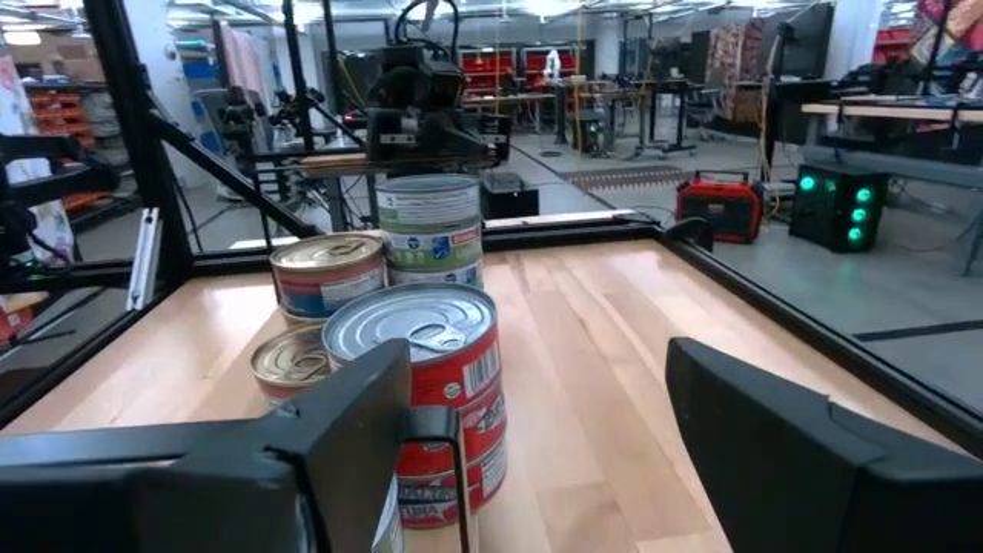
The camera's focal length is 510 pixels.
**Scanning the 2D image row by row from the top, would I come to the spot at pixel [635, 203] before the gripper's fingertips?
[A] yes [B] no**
A

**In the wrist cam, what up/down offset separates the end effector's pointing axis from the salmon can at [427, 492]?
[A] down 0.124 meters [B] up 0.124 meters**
A

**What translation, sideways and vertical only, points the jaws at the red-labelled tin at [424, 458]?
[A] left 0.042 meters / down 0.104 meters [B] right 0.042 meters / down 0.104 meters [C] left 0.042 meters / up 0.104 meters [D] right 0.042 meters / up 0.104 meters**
A

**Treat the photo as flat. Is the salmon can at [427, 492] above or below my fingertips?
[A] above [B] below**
B

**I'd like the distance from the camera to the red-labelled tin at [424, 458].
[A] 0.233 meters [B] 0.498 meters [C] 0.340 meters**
A

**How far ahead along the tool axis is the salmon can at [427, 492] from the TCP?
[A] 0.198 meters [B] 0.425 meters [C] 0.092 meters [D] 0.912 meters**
C

